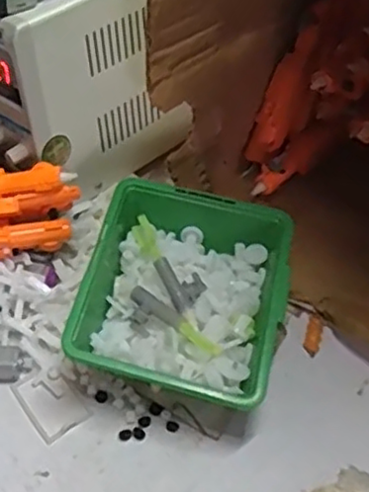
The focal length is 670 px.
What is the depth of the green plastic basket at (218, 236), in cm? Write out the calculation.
Edges: (88, 262), (283, 318)
True size ≈ 12.1 cm
Size in pixels = √((283 - 88)² + (318 - 262)²) = 203 px
Depth = focal length · true size / size in pixels = 670 · 12.1 / 203 = 39.9 cm
